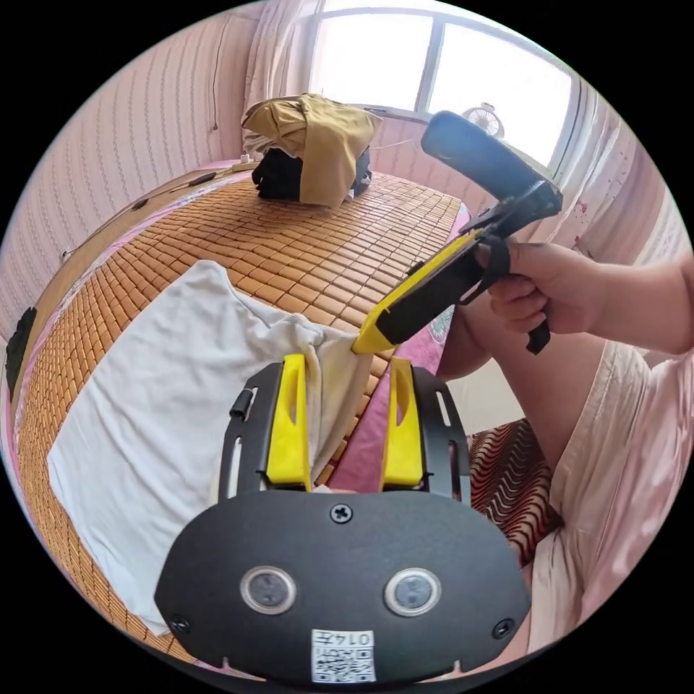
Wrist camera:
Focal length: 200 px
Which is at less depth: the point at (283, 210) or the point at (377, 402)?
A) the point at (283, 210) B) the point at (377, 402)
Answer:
B
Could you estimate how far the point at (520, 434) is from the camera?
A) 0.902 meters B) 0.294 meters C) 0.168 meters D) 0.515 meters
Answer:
B
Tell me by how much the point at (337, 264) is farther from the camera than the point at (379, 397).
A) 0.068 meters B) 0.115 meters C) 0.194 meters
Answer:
B
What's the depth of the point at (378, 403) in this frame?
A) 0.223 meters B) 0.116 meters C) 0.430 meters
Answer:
A
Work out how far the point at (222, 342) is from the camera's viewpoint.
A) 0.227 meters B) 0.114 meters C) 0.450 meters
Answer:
A
